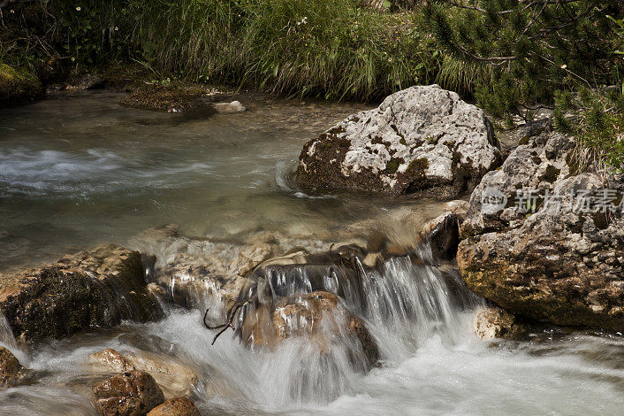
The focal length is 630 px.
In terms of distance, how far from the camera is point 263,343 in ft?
13.2

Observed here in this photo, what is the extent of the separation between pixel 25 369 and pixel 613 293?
11.6 feet

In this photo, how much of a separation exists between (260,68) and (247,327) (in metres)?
6.38

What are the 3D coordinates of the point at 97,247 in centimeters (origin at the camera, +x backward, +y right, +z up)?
(-455, -154, -28)

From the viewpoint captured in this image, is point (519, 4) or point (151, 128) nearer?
point (519, 4)

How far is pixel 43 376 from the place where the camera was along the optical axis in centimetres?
352

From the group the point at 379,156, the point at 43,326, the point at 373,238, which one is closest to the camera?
the point at 43,326

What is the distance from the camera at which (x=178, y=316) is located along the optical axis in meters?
4.23

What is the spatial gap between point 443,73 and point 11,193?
5520 millimetres

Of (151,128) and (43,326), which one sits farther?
(151,128)

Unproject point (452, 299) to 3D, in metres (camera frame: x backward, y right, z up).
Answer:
(-4.51, 1.00, -0.66)

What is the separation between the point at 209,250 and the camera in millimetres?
4616

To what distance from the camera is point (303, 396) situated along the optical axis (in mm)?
3769

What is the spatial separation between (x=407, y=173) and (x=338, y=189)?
2.10 ft

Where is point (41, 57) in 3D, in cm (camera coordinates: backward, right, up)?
(-1016, -434, 242)

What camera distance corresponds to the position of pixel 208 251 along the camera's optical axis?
4593 mm

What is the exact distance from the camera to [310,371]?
12.6 feet

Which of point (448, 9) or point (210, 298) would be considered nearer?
point (210, 298)

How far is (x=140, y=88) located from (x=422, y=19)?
6.15 meters

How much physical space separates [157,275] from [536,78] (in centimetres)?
310

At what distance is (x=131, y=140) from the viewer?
7.48 meters

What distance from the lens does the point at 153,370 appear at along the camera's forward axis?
3.64 m

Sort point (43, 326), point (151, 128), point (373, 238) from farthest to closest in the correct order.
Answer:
point (151, 128)
point (373, 238)
point (43, 326)
